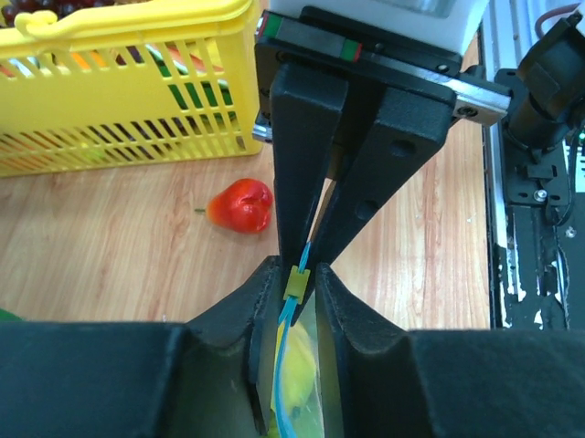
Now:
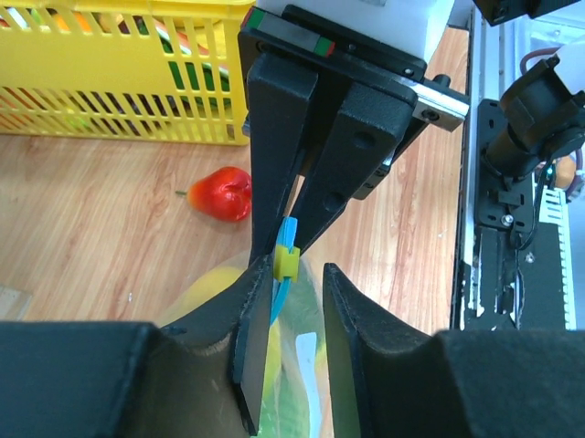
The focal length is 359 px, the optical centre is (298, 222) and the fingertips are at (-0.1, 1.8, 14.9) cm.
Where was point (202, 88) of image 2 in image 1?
[205, 106]
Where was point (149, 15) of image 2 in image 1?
[141, 44]
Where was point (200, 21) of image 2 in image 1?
[192, 40]
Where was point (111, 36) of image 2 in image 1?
[110, 70]
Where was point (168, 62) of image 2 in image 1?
[168, 86]
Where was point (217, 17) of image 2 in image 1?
[207, 35]
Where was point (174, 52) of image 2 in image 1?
[172, 75]
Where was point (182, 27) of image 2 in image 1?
[175, 50]
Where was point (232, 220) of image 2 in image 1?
[253, 231]
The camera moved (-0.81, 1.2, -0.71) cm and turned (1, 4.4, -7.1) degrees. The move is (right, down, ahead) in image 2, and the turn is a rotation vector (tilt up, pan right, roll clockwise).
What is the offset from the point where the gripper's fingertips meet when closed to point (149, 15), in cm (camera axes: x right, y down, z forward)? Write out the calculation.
Same point in image 1: (141, 44)
Lens distortion: small
With the camera's turn undone = (141, 44) rotated by (-1, -4.4, 7.1) degrees = (133, 26)
Shift in x = 133 − 149 = -16 px
Pixels from centre = 133 − 298 = -165 px
Depth = (focal length × move right − pixels from centre × move ahead) / shift = (359 × (-0.81) − (-165) × (-0.71)) / (-16) = (-290.79 − 117.15) / (-16) = -407.94 / (-16) = 25.5 cm
Right of the camera ≈ -10.8 cm
Down from the camera ≈ -15.0 cm
From the fingertips = (right, down, depth) − fingertips = (-10.8, -15.0, 25.5) − (-0.1, 1.8, 14.9) = (-10.7, -16.8, 10.6) cm
If I closed now, would that point be between the fingertips? no
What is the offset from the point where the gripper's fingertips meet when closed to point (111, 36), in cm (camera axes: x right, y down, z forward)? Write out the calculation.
Same point in image 1: (110, 70)
Lens distortion: small
With the camera's turn undone = (110, 70) rotated by (-1, -4.4, 7.1) degrees = (96, 47)
Shift in x = 96 − 111 = -15 px
Pixels from centre = 96 − 298 = -202 px
Depth = (focal length × move right − pixels from centre × move ahead) / shift = (359 × (-0.81) − (-202) × (-0.71)) / (-15) = (-290.79 − 143.42) / (-15) = -434.21 / (-15) = 28.9 cm
Right of the camera ≈ -15.3 cm
Down from the camera ≈ -15.2 cm
From the fingertips = (right, down, depth) − fingertips = (-15.3, -15.2, 28.9) − (-0.1, 1.8, 14.9) = (-15.2, -17.0, 14.0) cm
If I closed now, would that point be between the fingertips? no
